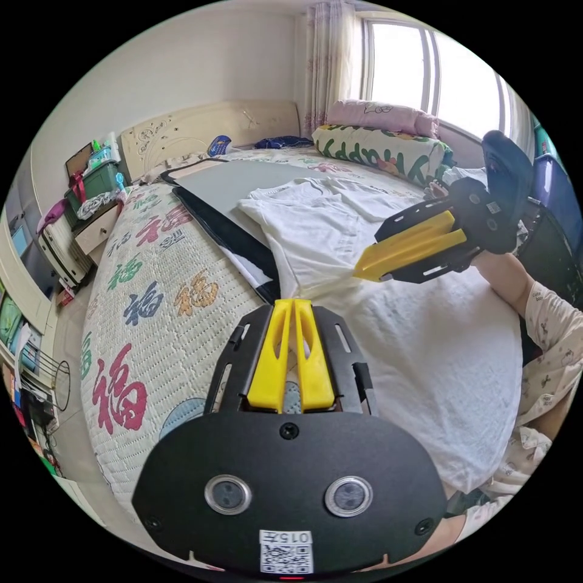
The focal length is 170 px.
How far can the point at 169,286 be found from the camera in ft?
0.780

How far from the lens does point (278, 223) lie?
11.94 inches

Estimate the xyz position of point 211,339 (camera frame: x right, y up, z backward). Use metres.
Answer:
(-0.099, -0.050, -0.188)

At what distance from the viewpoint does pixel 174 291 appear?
0.755 feet

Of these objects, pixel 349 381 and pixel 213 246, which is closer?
pixel 349 381

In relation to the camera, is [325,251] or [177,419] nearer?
[177,419]

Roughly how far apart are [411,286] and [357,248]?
106 millimetres

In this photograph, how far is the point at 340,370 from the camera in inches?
2.81

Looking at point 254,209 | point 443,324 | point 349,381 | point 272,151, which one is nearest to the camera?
point 349,381

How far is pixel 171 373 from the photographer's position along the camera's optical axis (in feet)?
0.525

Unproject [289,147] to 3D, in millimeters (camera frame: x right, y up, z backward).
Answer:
(-52, 1571, -1378)

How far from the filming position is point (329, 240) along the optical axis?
0.913 ft

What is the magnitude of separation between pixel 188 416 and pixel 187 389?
0.101 ft

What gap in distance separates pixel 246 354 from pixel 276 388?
0.076 ft

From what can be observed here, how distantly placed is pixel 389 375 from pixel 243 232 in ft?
1.045

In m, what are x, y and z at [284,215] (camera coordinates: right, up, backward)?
(-0.021, 0.173, -0.335)

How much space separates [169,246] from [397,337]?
44.4 centimetres

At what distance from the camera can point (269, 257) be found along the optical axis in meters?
0.257

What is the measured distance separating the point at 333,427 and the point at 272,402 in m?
0.026

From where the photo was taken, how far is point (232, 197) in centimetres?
42.7

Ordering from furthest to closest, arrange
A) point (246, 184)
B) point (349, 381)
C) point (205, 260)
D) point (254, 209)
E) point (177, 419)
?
point (246, 184), point (254, 209), point (205, 260), point (177, 419), point (349, 381)

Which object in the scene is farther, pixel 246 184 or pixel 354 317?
pixel 246 184

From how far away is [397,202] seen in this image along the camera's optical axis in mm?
430
